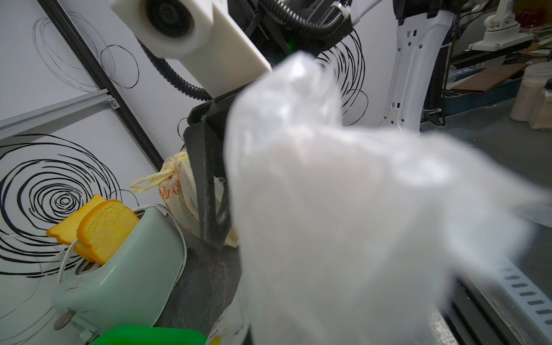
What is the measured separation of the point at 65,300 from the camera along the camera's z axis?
325mm

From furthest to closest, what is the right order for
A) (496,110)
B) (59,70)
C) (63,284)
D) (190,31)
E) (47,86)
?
(496,110) > (59,70) > (47,86) > (63,284) > (190,31)

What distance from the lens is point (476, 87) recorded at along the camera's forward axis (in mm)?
600

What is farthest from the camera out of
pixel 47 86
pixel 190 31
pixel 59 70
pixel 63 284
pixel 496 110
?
pixel 496 110

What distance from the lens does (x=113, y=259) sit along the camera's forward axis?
0.36 m

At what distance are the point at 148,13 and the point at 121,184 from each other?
72.4cm

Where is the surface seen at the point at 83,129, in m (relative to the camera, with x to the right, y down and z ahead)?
(-0.567, -0.126, 0.570)

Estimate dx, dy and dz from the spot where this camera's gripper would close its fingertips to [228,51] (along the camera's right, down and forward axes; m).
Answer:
(-0.026, -0.116, 0.014)

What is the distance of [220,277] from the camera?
0.46 metres

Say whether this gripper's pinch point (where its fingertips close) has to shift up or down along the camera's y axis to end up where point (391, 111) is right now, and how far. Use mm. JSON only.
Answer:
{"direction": "up", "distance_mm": 163}

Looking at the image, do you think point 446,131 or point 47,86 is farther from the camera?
point 446,131

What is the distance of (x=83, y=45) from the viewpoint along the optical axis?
1.916ft

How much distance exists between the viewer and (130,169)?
68.5 cm

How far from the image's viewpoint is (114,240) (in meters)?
0.38

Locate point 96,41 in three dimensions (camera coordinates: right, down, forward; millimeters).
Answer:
(-550, -383, 592)

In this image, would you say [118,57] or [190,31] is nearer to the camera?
[190,31]

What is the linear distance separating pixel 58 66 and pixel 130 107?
187 millimetres

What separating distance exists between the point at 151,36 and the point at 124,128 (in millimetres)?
778

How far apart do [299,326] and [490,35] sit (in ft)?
4.94

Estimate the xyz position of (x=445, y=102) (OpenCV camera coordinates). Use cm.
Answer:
(56.3, -22.2, 63.0)

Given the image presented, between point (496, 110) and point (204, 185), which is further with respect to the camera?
point (496, 110)

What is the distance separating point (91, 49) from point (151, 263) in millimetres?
657

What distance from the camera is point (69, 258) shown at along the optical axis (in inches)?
15.31

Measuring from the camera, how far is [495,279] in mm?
295

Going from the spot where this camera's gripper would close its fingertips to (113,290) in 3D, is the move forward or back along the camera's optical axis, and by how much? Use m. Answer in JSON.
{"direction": "forward", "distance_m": 0.248}

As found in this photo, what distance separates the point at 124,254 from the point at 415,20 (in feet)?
2.12

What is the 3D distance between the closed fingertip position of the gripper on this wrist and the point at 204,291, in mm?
429
